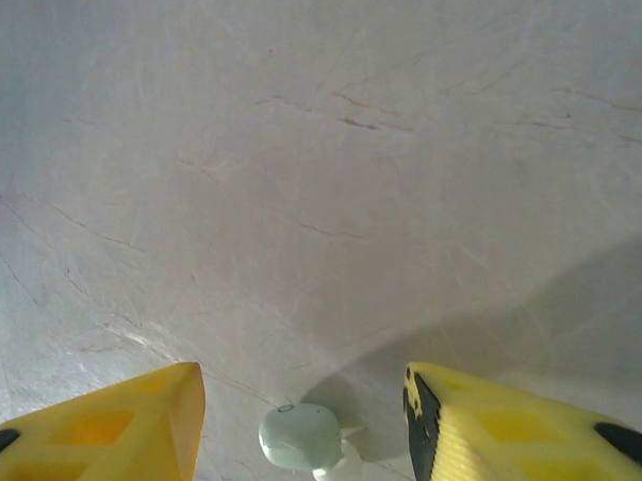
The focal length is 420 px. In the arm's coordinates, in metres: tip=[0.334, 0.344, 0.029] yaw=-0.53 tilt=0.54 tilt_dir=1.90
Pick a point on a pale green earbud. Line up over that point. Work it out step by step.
Pale green earbud: pixel (301, 436)
Where the gripper would land: (329, 356)
Gap right in the picture ~ -0.003 m
Gap up in the picture ~ -0.015 m
Picture right, in the arm's axes = (cos(yaw), sin(yaw)) = (cos(-0.53), sin(-0.53)) = (0.863, -0.506)
Picture up, in the arm's axes = (-sin(yaw), cos(yaw)) = (0.506, 0.863)
Move = gap right * picture right + gap up * picture up = -0.003 * (0.863, -0.506) + (-0.015) * (0.506, 0.863) = (-0.010, -0.011) m
Goal = tip + move = (0.334, 0.344) + (-0.010, -0.011) = (0.324, 0.333) m
Length of the move = sqrt((-0.010)**2 + (-0.011)**2) = 0.015 m
Lined up before moving (within 0.02 m)? 0.015 < 0.02, so yes
